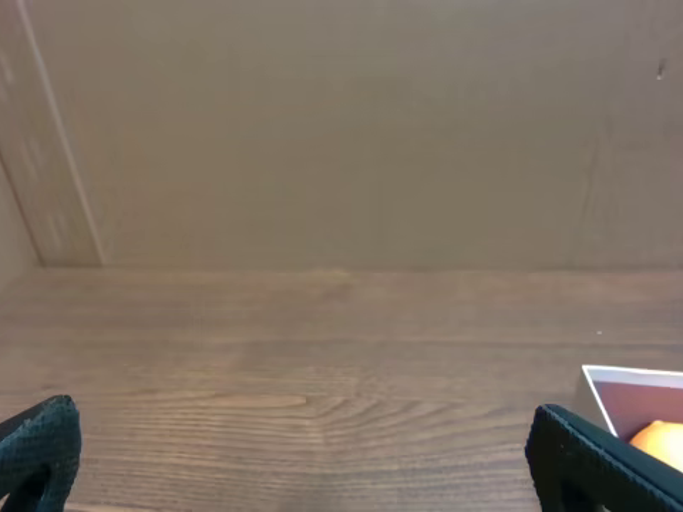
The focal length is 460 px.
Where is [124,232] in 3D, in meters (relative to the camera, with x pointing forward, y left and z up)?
(0.640, 0.311, 0.034)

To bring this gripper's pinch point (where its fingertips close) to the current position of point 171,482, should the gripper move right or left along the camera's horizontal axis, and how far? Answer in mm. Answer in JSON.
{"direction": "left", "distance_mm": 121}

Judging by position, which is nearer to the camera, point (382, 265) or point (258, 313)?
point (258, 313)

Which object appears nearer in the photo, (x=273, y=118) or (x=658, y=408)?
(x=658, y=408)

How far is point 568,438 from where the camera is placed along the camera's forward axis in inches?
3.34

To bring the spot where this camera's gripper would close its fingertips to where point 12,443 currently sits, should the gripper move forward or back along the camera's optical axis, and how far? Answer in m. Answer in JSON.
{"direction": "back", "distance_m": 0.025}

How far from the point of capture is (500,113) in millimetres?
538

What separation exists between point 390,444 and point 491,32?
1.396 ft

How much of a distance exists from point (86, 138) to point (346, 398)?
1.538 feet

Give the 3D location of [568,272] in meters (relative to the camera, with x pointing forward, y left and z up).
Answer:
(0.597, -0.283, -0.021)

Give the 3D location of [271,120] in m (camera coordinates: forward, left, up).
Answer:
(0.554, 0.086, 0.164)

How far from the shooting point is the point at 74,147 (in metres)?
0.585

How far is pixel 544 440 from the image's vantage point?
0.306 ft

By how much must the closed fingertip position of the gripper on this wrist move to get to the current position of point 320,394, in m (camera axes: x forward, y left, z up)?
(0.325, 0.011, -0.092)

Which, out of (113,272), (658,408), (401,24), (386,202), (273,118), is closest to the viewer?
(658,408)

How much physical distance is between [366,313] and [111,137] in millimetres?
394

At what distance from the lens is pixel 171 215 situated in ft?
2.042

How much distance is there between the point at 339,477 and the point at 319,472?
0.016m

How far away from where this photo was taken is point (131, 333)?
0.515 m

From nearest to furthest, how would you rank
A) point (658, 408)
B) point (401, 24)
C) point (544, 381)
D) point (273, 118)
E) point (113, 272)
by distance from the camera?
point (658, 408), point (544, 381), point (401, 24), point (273, 118), point (113, 272)

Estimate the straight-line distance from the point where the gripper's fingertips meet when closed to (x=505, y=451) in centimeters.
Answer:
31.8

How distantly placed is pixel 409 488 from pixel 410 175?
363 millimetres

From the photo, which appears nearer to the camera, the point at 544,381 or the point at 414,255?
the point at 544,381

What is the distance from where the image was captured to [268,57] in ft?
1.710

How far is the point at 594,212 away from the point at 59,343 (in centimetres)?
65.6

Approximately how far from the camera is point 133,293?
59.8 centimetres

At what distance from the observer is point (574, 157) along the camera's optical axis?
0.558m
